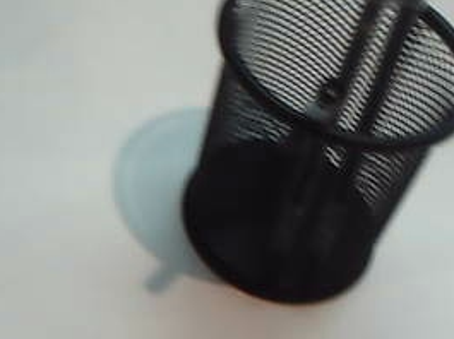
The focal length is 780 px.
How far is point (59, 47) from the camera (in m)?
0.374
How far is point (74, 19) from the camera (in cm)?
39.0
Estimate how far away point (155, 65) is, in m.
0.379
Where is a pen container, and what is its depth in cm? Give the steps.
Position in the image: (297, 184)
Endpoints: (218, 85), (406, 186)
Span in the image = √((406 − 218)² + (186 − 85)²) = 213 px
Actual span ≈ 7.2 cm
Depth = focal length × actual span / span in the image = 780 × 7.2 / 213 = 26.4 cm
